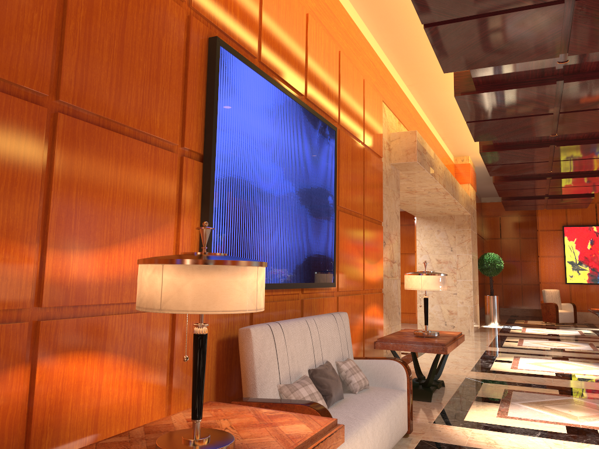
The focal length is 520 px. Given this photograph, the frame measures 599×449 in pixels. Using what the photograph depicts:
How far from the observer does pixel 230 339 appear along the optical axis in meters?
3.08

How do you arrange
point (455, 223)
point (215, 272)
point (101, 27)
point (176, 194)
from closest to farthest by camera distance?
point (215, 272) < point (101, 27) < point (176, 194) < point (455, 223)

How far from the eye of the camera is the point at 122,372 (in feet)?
7.48

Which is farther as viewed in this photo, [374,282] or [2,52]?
[374,282]

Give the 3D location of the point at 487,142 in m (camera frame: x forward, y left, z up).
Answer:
(8.47, -3.07, 1.00)

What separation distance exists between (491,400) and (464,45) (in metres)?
3.51

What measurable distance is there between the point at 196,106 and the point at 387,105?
4.41 meters

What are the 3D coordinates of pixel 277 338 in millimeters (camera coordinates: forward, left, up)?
(3064, 130, -795)

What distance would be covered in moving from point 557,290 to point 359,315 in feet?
39.8

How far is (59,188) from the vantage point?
2.02 metres

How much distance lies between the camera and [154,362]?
2469mm

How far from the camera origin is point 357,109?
18.3ft

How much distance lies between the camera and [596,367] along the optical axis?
293 inches

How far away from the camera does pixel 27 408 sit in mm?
1875

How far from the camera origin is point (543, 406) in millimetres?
5068

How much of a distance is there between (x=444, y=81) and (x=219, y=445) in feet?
23.4

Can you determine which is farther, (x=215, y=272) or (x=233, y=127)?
(x=233, y=127)

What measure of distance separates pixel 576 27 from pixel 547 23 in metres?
0.28

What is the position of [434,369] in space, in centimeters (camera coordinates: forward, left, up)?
(526, -137, -168)

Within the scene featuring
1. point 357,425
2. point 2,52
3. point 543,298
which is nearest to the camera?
point 2,52

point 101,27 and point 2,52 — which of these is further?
point 101,27

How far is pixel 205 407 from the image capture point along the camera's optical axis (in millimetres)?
2421

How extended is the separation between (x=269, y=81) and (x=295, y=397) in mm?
2049
